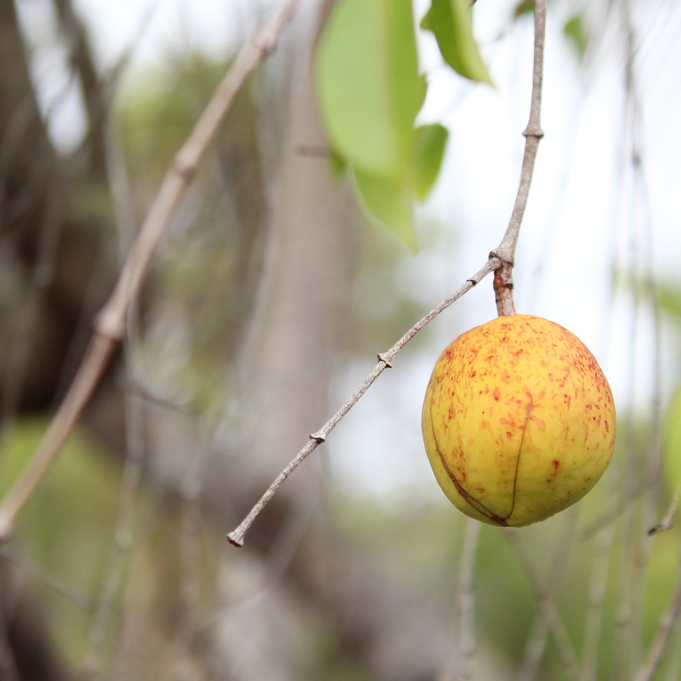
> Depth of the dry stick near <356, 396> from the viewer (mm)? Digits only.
242
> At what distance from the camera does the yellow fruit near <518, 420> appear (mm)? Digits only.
273
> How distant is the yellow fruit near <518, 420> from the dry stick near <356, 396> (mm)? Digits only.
49
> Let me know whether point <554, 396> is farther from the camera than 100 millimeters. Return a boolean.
true
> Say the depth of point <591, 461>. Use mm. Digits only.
280
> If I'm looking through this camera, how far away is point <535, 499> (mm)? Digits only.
280
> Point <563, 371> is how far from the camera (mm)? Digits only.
280
